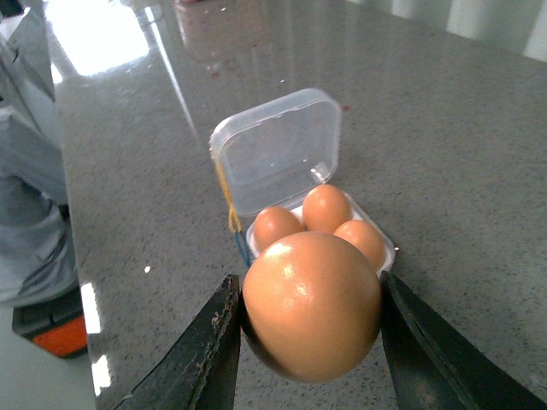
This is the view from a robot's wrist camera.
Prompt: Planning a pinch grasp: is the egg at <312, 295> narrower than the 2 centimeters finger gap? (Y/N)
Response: N

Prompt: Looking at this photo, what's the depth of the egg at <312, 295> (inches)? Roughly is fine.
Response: roughly 3 inches

